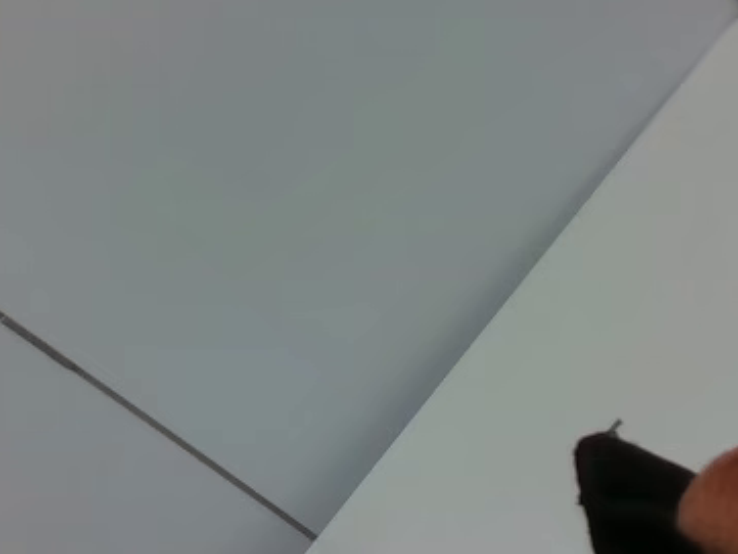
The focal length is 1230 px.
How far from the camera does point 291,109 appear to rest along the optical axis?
651 mm

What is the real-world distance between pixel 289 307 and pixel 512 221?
0.453 ft

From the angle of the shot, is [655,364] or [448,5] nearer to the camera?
[655,364]

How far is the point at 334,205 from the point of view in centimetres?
67.2

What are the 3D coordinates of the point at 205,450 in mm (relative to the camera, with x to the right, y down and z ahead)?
(-90, 96, 683)

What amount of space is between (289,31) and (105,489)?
0.264 m

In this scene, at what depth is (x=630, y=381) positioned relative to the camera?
57.2cm

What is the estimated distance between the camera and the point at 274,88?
64.6 centimetres

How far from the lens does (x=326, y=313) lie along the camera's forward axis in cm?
68.6

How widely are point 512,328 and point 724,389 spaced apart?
17.5 cm

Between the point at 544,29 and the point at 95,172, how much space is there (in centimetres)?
25.8

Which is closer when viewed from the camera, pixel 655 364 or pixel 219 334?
pixel 655 364

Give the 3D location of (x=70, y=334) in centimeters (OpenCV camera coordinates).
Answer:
(-15.5, 3.0, 64.4)

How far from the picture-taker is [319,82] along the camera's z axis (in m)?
0.652

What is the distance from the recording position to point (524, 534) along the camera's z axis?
0.562 meters

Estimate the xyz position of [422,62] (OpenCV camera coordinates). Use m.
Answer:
(0.029, -0.116, 0.668)

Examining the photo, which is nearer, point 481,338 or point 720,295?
point 720,295

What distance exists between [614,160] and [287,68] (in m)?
0.204

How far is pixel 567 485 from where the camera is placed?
1.834 ft

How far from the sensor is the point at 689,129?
2.207ft

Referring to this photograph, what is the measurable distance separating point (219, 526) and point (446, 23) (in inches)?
12.03
